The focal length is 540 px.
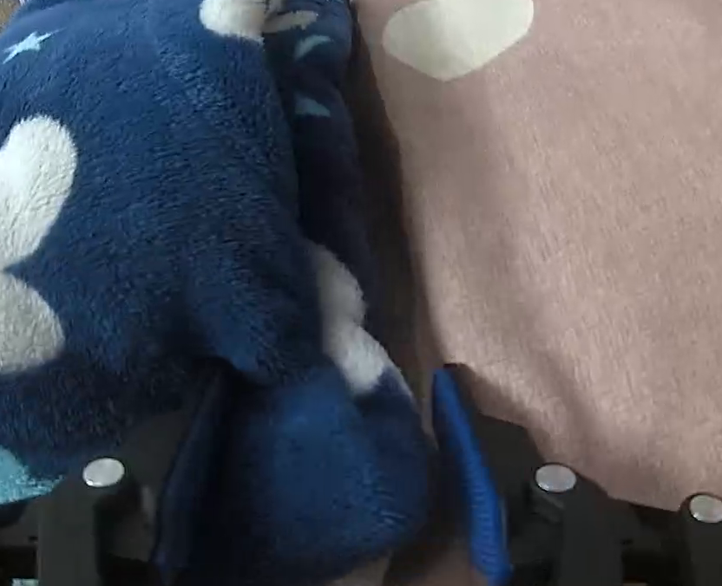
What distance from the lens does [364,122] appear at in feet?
0.622

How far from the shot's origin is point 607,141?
136 millimetres

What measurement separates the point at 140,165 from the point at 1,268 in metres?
0.040

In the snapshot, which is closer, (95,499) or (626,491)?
(95,499)

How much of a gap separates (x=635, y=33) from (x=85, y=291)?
18.4 centimetres

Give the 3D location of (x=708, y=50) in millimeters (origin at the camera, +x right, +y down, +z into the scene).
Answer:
(112, -73, 130)

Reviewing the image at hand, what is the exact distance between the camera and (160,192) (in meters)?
0.108

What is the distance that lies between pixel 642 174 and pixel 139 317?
0.416ft

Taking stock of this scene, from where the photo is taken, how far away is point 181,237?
0.105 m

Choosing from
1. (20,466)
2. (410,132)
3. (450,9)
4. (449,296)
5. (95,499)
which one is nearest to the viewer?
(95,499)

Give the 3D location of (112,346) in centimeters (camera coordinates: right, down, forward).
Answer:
(-4.9, 1.1, 9.7)

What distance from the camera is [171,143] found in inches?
4.45

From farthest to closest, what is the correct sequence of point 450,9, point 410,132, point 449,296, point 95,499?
point 450,9 → point 410,132 → point 449,296 → point 95,499

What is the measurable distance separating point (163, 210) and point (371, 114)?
0.353 feet

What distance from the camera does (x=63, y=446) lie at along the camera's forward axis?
0.093 metres

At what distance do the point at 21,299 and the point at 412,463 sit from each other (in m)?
0.087

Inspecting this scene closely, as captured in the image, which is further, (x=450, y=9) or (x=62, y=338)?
(x=450, y=9)

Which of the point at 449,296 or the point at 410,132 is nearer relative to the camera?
the point at 449,296

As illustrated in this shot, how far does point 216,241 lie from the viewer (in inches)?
4.15

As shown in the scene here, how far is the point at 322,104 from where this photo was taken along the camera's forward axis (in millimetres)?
150

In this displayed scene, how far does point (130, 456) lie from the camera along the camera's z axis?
81 millimetres

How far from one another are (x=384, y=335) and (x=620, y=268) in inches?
2.43

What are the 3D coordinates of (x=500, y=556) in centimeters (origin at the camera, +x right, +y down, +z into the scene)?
(2.1, 3.9, 7.0)
